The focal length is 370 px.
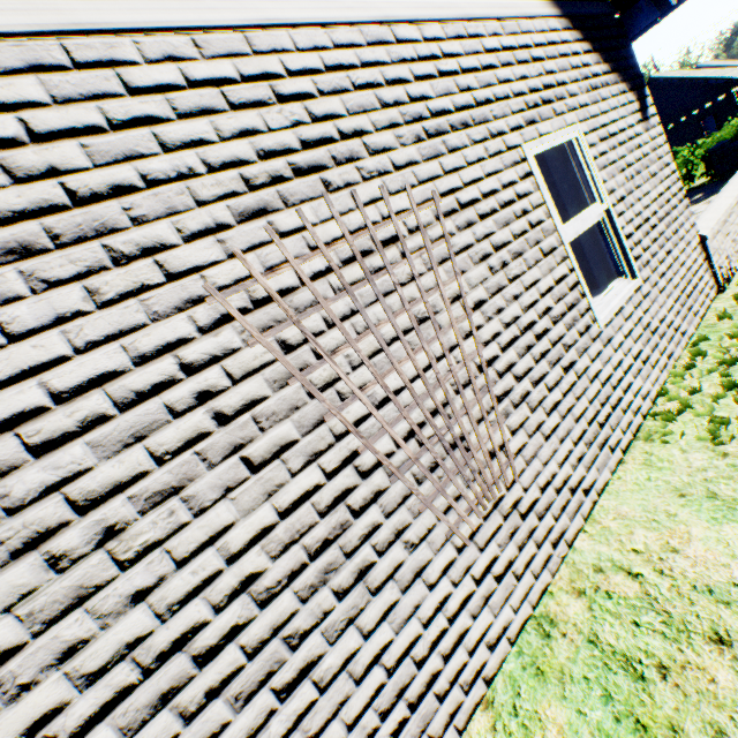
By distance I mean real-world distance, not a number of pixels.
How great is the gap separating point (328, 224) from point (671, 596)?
2.63 meters

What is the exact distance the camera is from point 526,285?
264cm

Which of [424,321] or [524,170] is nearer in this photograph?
[424,321]

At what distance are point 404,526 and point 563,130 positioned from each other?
3.47 metres

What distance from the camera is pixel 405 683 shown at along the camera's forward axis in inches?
68.7

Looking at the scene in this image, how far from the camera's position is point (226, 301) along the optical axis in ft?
4.96

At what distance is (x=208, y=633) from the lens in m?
1.35

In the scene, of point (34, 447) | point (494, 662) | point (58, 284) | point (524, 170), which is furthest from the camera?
point (524, 170)

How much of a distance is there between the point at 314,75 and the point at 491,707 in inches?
134

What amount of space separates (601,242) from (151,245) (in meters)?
3.94

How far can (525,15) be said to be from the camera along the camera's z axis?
123 inches

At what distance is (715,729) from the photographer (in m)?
1.43

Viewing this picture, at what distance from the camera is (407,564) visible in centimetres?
183

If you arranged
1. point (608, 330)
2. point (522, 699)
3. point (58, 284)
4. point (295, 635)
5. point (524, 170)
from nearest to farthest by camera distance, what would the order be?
point (58, 284) < point (295, 635) < point (522, 699) < point (524, 170) < point (608, 330)

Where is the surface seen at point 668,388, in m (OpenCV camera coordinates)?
(2.88, 0.18, 3.55)

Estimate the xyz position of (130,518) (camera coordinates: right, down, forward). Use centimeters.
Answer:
(-82, 52, 128)

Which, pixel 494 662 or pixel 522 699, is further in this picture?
pixel 494 662

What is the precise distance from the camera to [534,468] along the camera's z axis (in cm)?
243

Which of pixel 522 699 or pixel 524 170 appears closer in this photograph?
pixel 522 699

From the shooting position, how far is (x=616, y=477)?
2928 mm

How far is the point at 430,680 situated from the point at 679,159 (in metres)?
25.7

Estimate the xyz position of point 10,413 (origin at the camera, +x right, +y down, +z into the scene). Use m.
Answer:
(-1.12, 0.14, 1.15)

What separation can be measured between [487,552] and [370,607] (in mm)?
791
